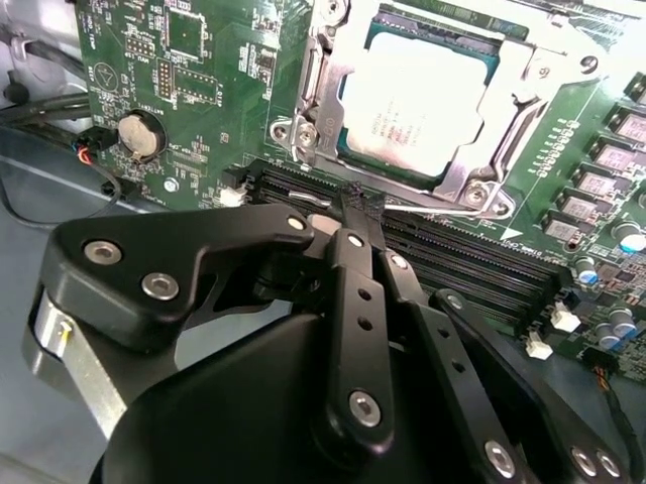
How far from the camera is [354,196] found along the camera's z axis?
0.507 ft

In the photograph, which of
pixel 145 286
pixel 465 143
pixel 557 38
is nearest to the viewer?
pixel 145 286

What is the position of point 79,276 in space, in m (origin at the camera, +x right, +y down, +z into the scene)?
(-0.040, 0.006, 0.066)

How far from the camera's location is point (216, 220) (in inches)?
3.80

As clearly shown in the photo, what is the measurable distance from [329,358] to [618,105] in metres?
0.13

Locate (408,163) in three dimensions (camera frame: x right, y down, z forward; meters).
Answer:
(0.033, -0.029, 0.150)

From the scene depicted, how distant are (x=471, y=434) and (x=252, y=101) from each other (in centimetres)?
14.2

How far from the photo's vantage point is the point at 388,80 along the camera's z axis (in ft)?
0.45

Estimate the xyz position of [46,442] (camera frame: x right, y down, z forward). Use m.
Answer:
(-0.085, 0.063, 0.122)

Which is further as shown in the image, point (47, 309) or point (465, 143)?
point (465, 143)

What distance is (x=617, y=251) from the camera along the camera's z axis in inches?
6.04

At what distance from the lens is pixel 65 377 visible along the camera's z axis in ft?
0.24

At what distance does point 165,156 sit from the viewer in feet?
0.63

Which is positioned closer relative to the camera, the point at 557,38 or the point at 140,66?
the point at 557,38

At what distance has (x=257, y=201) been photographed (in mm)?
181

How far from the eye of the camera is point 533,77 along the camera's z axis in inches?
4.92

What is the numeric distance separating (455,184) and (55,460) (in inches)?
6.31

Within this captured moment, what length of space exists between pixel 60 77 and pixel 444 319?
0.22 m

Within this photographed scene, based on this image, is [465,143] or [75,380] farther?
[465,143]

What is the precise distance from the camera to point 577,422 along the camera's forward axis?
0.280ft

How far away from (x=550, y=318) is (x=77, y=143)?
220 millimetres

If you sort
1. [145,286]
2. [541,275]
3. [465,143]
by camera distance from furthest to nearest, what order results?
[541,275], [465,143], [145,286]

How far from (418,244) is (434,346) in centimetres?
9.4
